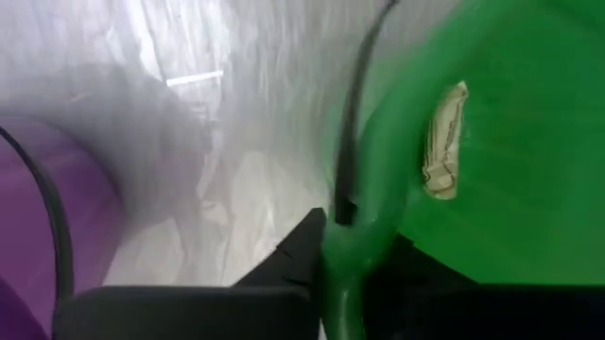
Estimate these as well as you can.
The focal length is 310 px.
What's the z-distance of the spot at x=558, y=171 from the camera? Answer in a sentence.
The depth is 186 mm.
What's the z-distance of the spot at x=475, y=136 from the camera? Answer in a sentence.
The depth is 208 mm.
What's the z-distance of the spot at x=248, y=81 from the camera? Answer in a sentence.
The depth is 184 mm.
